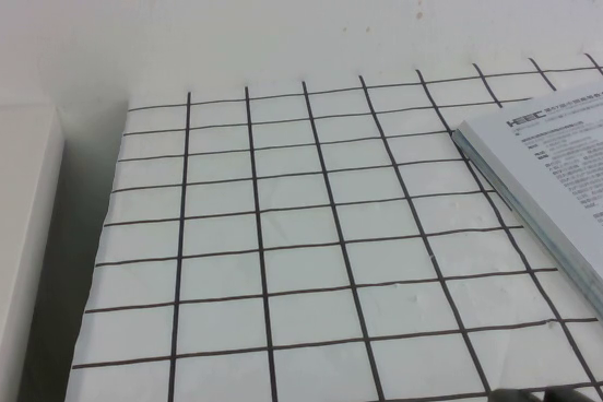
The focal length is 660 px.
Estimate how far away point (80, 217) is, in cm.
63.5
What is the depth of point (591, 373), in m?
0.316
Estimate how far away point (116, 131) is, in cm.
58.3
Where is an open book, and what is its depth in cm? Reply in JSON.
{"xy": [556, 163], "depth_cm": 42.1}
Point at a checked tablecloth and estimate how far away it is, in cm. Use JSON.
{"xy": [257, 305], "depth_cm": 36.1}
